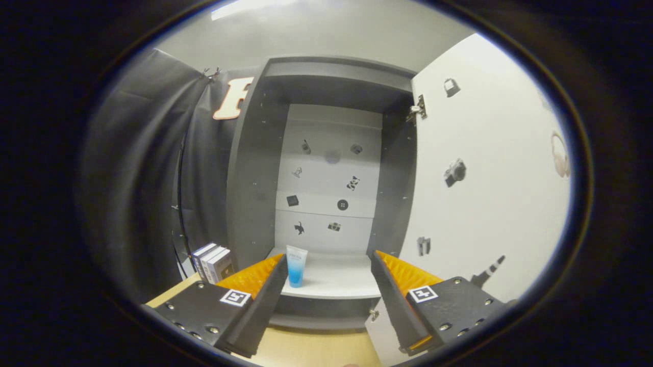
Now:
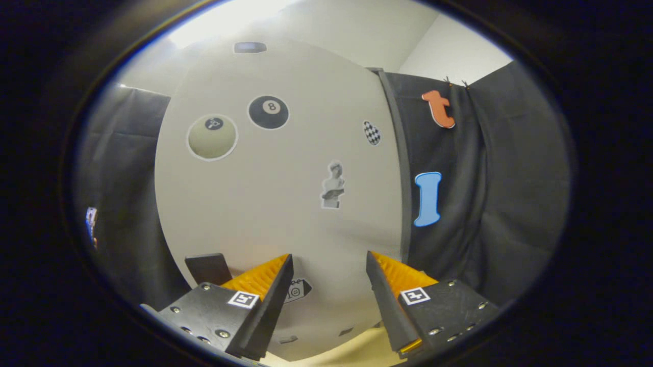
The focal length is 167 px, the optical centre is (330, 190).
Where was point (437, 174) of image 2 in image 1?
hidden
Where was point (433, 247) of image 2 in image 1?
hidden
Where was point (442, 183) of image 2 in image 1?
hidden
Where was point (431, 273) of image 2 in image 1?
hidden
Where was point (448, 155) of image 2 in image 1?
hidden
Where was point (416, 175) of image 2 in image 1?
hidden
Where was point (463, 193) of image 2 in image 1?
hidden
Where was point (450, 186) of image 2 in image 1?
hidden
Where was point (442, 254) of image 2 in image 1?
hidden
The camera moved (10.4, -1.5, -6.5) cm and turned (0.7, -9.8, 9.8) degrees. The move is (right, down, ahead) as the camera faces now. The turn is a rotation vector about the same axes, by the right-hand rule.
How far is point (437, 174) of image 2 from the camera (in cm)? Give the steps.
Same point in image 1: hidden, so can't triangulate
Depth by eye ≈ 79.3 cm
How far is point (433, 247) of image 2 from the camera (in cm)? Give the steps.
Same point in image 1: hidden, so can't triangulate
Depth by eye ≈ 85.7 cm
